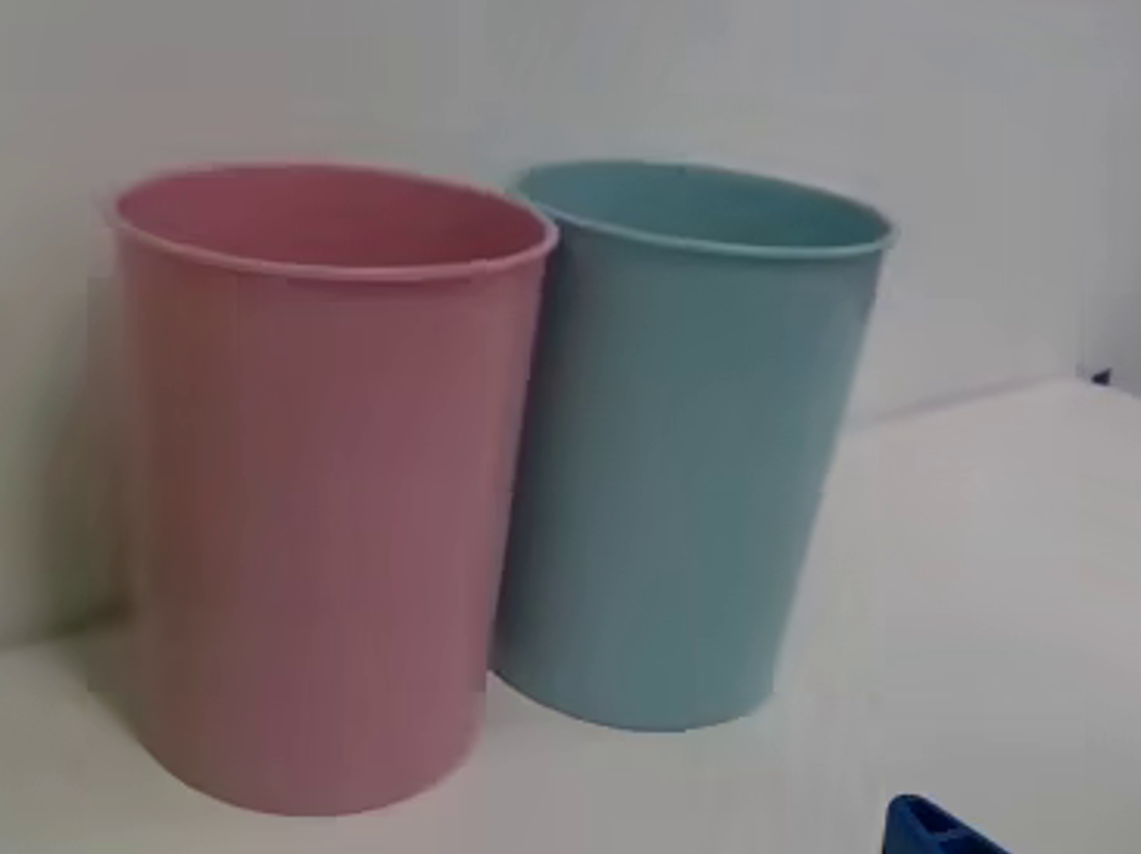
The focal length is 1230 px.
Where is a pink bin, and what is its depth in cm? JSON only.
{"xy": [325, 425], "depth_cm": 40.6}
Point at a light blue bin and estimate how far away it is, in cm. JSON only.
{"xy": [693, 378], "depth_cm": 47.4}
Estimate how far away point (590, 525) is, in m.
0.51
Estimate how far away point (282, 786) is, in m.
0.48
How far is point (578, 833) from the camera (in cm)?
48.7
